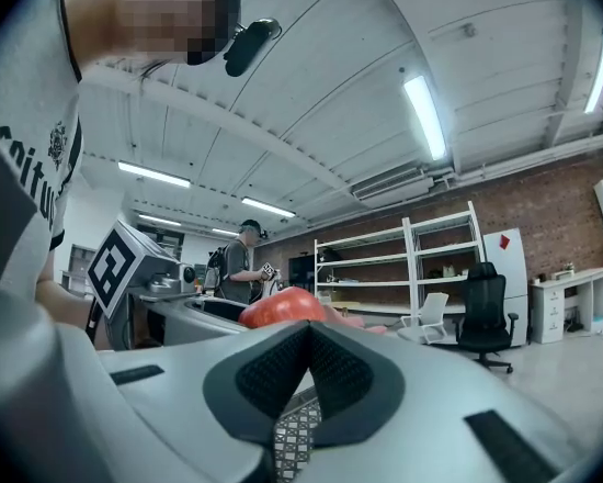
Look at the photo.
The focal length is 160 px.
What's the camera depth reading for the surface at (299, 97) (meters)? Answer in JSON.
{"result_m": 1.25}
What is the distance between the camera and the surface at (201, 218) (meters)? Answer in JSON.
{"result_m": 4.21}
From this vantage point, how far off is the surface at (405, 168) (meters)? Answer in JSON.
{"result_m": 2.01}
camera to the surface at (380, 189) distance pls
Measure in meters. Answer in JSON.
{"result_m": 2.36}
